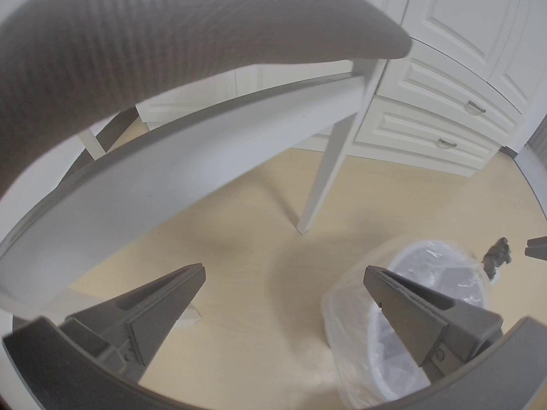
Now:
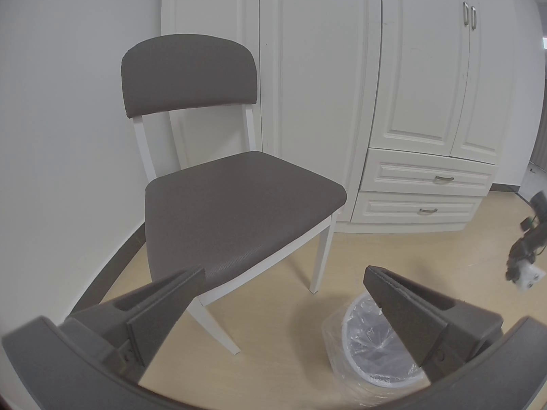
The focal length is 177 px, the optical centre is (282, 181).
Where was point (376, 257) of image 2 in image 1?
[381, 190]
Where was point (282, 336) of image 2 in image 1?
[258, 297]
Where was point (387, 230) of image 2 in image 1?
[395, 158]
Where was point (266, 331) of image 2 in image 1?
[236, 290]
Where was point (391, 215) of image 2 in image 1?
[406, 139]
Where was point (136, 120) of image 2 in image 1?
out of view
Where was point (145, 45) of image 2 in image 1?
out of view
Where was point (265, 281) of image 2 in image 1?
[235, 215]
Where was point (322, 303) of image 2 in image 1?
[314, 248]
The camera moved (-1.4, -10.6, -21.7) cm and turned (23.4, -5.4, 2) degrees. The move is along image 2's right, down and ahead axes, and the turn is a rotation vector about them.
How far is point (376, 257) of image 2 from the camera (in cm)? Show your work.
Same point in image 1: (381, 190)
Lens distortion: too large to triangulate
Estimated depth ~ 69.8 cm
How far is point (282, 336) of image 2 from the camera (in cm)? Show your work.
Same point in image 1: (258, 297)
Lens distortion: too large to triangulate
Estimated depth ~ 43.6 cm
